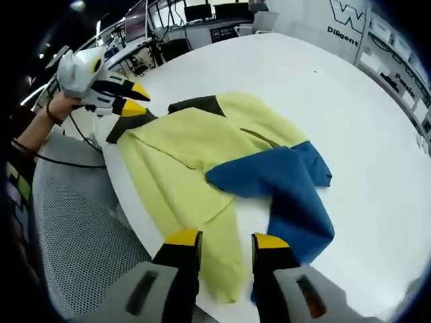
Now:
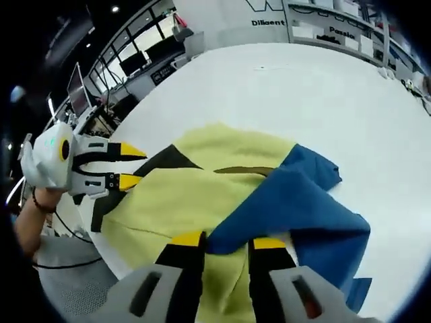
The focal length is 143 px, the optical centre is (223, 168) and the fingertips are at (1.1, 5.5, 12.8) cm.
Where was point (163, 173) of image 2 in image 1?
[196, 113]
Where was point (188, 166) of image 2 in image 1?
[220, 115]
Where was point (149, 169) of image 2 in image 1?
[187, 106]
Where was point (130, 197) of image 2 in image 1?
[160, 121]
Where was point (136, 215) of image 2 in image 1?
[155, 135]
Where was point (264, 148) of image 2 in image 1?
[283, 130]
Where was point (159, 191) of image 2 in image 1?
[185, 124]
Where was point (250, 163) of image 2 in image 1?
[267, 136]
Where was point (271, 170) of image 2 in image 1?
[279, 146]
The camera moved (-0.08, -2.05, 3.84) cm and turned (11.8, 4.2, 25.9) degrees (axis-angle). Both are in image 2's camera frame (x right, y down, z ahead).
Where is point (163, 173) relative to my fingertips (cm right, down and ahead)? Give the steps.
Match in image 1: (196, 113)
Lens distortion: too large to triangulate
Estimated depth ≈ 16.0 cm
Right of the camera ≈ -7.3 cm
Down from the camera ≈ 0.7 cm
Offset = (right, down, depth) - fingertips = (-7.3, 0.7, 16.0) - (1.1, 5.5, 12.8) = (-8.4, -4.8, 3.2) cm
Between the fingers? no
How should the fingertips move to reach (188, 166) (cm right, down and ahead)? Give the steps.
Match in image 1: (220, 115)
Lens distortion: too large to triangulate
Estimated depth ≈ 17.7 cm
Right of the camera ≈ -4.5 cm
Down from the camera ≈ -0.2 cm
Offset = (right, down, depth) - fingertips = (-4.5, -0.2, 17.7) - (1.1, 5.5, 12.8) = (-5.6, -5.7, 4.9) cm
Between the fingers? no
